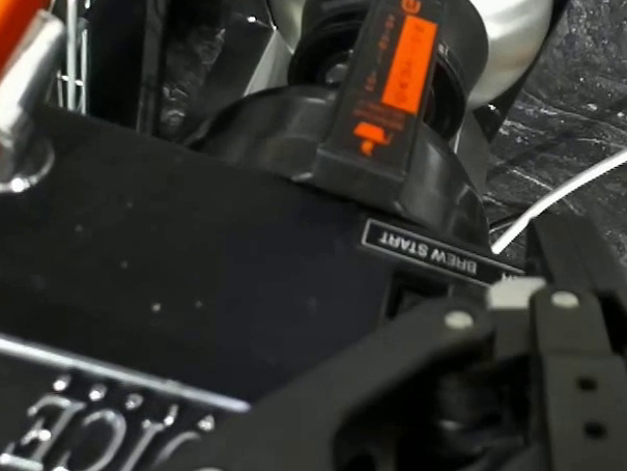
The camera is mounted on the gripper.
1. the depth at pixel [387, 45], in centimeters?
22.3 cm
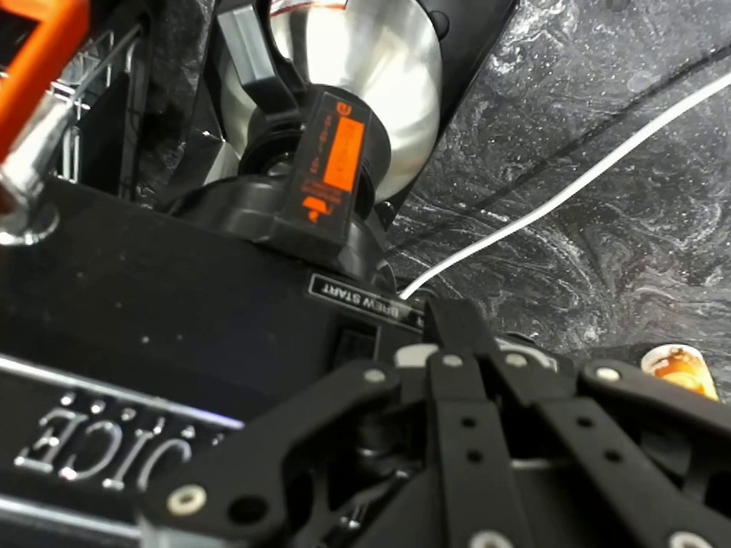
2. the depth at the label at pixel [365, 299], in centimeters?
18.6 cm
